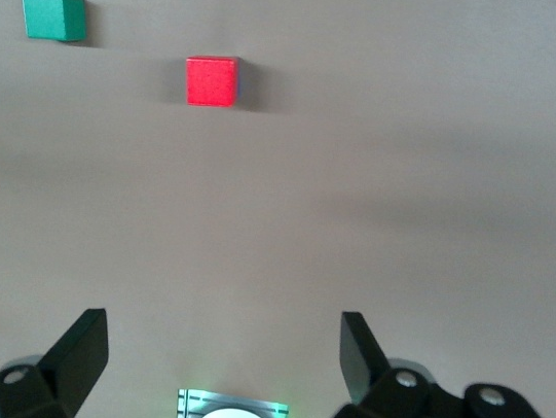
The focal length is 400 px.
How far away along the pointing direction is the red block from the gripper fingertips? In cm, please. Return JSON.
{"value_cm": 29.3}
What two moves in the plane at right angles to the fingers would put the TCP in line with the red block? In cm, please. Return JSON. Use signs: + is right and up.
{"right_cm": -3.3, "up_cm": 13.7}
